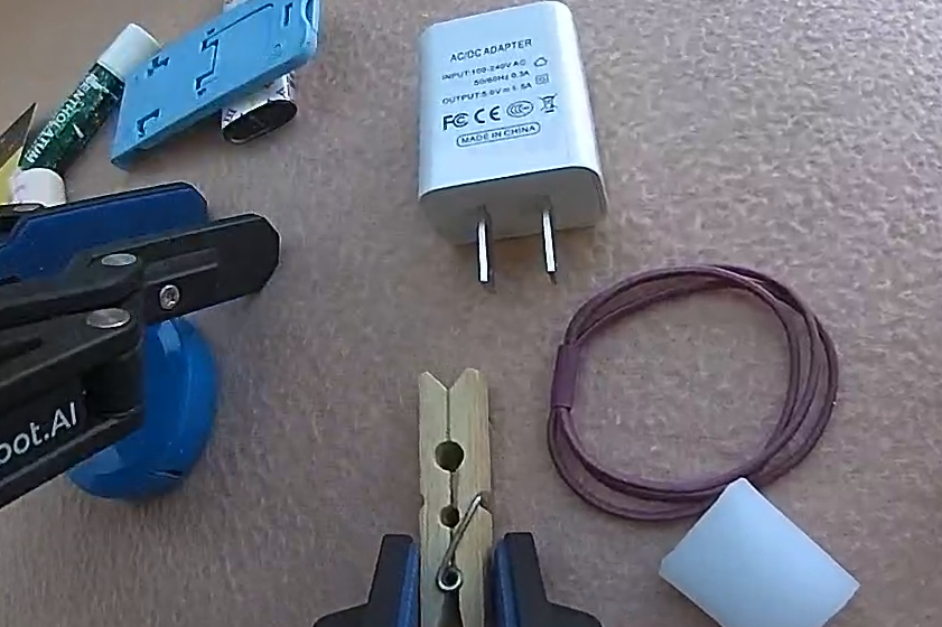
If a robot misplaced the small white cylinder at [746, 562] onto the white charger at [510, 158]'s location, which direction in the image fixes it, right or left? Answer: Right.
To move the view from the white charger at [510, 158] over to the small white cylinder at [746, 562], should the frame pan left or right? Answer: Right.
